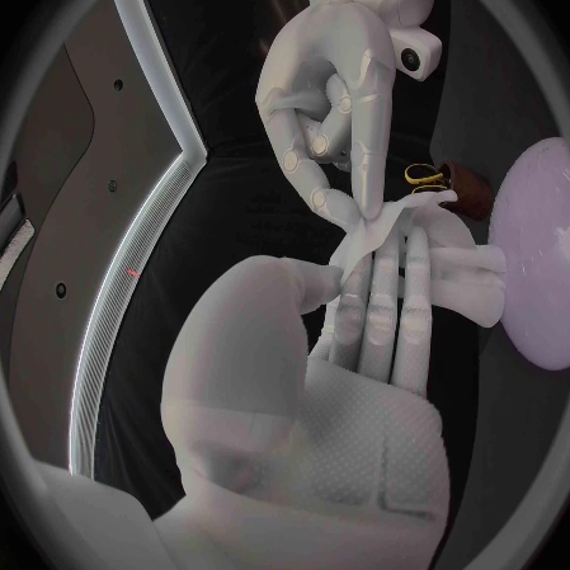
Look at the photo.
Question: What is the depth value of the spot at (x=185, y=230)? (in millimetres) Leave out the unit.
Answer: 959

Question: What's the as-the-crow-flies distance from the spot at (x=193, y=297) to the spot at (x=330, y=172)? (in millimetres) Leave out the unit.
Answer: 833

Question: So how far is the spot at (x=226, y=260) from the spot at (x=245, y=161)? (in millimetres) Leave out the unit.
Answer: 618

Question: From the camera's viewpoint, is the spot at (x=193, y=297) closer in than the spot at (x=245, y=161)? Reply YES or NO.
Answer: YES.

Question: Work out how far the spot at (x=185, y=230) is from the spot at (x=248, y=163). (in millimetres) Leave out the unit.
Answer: 522

